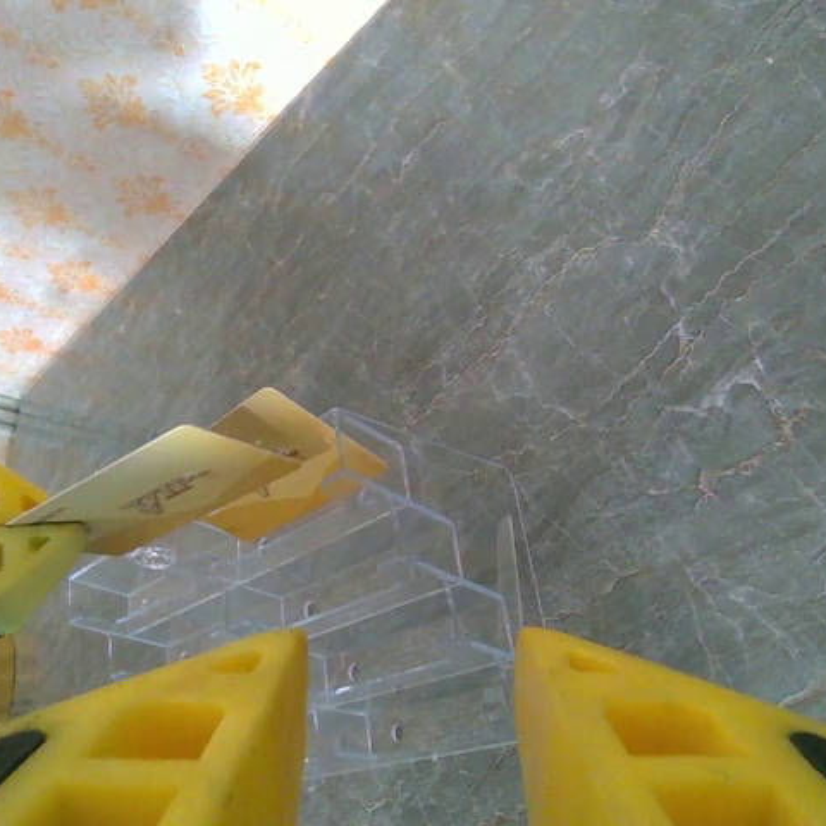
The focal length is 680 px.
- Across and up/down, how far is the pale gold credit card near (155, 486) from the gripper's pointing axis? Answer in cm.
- Left by 8.0 centimetres; down by 4.1 centimetres.
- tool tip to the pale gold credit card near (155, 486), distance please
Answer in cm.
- About 14.1 centimetres.
